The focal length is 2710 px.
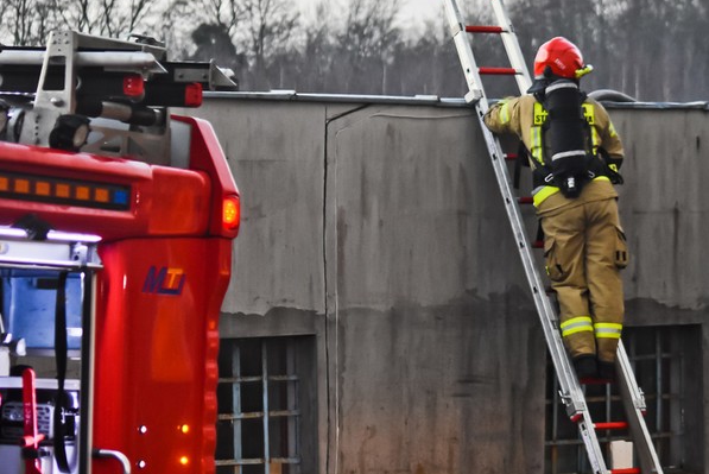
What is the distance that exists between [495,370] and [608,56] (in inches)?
530

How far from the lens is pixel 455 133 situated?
1593 cm

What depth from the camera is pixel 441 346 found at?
1577cm

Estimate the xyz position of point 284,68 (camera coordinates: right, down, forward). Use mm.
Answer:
(-692, -1666, 26800)

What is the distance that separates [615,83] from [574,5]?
2267 millimetres

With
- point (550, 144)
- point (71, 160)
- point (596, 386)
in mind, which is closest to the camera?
point (71, 160)

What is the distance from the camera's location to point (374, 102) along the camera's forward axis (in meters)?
15.5

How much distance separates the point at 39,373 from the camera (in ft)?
30.1

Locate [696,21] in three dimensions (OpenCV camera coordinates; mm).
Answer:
(3800, -2389, 30089)

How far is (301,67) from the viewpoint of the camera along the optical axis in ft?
87.5

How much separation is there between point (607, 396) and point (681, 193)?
138 cm

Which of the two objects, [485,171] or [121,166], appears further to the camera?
[485,171]

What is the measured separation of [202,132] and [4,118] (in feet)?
5.83

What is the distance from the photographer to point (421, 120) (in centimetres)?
1576

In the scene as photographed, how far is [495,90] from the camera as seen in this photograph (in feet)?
77.3

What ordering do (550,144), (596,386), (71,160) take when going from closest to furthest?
(71,160) → (550,144) → (596,386)

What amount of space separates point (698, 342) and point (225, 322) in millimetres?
3943

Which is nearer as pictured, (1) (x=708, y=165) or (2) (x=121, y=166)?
(2) (x=121, y=166)

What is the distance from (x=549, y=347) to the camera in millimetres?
15032

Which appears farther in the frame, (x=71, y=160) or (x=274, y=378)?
(x=274, y=378)

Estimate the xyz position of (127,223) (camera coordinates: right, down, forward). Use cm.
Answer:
(-75, -4, 899)

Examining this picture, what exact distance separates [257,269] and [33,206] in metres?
6.69

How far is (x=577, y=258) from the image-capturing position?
48.2ft
